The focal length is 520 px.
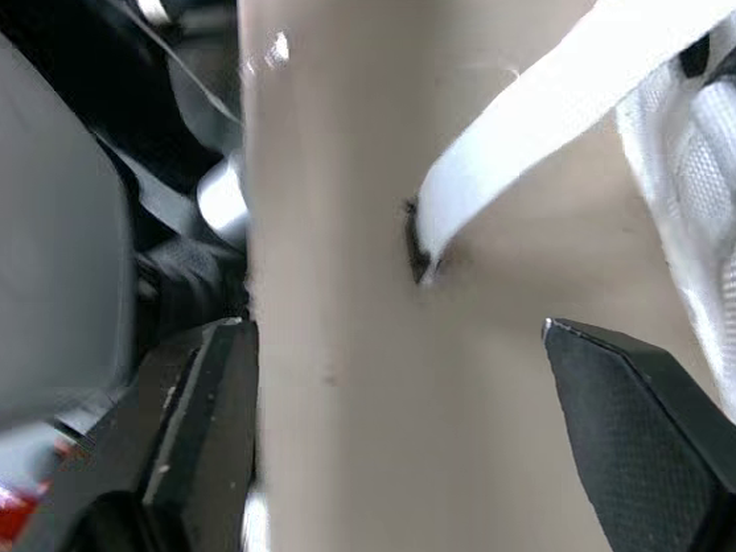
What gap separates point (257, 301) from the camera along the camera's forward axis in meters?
0.187

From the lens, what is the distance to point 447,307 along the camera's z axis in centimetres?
15.7

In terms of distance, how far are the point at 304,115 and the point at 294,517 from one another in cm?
14.9

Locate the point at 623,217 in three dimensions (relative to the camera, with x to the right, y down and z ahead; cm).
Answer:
(7.5, -1.7, 15.3)

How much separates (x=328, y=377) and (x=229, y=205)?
0.255 m

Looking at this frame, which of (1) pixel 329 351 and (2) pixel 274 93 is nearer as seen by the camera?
(1) pixel 329 351

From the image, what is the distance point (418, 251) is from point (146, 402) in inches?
4.53

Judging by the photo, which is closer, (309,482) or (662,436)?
(662,436)

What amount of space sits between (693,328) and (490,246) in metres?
0.058

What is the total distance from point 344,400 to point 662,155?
0.375 ft

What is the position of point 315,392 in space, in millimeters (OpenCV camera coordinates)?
(-17, 37, 162)

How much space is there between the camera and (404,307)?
0.162 metres

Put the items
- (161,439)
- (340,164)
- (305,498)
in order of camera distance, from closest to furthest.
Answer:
(161,439), (305,498), (340,164)

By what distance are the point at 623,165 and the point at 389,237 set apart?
75 millimetres

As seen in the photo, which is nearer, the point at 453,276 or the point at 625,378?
the point at 625,378

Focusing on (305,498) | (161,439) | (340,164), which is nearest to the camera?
(161,439)

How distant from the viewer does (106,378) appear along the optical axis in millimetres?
234

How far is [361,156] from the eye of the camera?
0.627 feet

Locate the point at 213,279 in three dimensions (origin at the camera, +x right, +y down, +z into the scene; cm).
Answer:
(-10.9, 0.2, 35.7)

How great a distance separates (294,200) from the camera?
197 millimetres

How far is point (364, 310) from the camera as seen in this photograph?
0.168m

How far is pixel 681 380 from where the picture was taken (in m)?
0.070

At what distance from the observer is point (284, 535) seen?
14.6 centimetres
